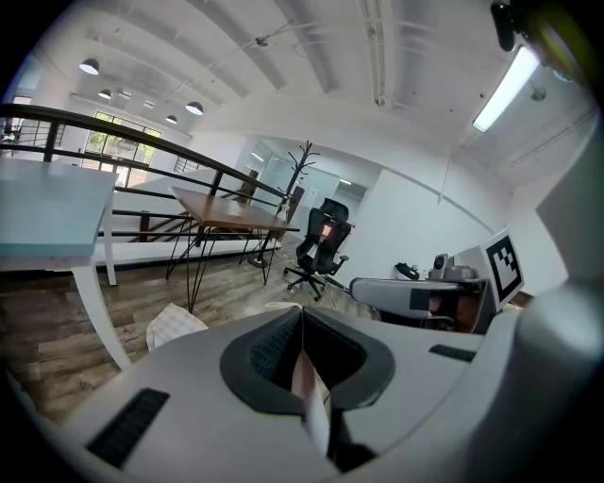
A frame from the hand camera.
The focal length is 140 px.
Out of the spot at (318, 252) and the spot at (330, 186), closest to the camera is the spot at (318, 252).
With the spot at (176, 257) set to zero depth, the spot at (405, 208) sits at seventy-nine centimetres.
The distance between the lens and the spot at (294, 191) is two hundred fifty-seven centimetres.
